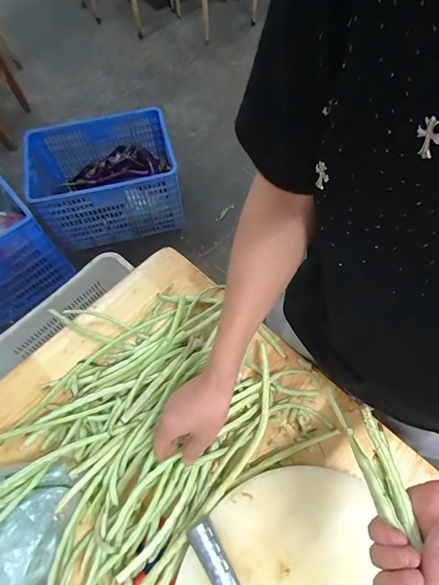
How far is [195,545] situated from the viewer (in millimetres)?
433

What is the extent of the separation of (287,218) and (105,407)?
1.351ft

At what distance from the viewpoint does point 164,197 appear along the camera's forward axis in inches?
57.11

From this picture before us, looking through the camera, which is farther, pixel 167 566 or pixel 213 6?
pixel 213 6

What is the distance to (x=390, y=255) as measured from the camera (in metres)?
0.31

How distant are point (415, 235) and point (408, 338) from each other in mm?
118

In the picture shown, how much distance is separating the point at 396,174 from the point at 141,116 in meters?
1.57

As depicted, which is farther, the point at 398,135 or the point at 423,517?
the point at 423,517

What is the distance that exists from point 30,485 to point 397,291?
532mm

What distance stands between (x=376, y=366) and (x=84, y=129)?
5.113 feet

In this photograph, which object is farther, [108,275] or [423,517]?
[108,275]

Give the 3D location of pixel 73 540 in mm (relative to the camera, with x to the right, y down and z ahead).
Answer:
(-207, 350, 478)

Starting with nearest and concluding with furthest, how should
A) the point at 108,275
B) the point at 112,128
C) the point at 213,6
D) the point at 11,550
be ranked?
the point at 11,550, the point at 108,275, the point at 112,128, the point at 213,6

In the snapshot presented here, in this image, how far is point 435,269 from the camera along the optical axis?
0.28 meters

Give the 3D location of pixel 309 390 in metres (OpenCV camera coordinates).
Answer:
(0.152, 0.166, 0.573)

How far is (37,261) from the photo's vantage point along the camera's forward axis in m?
1.36

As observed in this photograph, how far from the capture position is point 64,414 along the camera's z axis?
0.53m

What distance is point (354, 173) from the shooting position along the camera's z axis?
27.2 cm

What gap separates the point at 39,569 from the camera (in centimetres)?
44.7

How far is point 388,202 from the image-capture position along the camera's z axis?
275 millimetres

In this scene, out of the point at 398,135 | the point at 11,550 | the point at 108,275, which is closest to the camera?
the point at 398,135

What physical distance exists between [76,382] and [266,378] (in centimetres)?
31.7

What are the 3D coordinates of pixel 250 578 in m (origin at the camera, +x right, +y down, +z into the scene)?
(0.040, 0.371, 0.439)
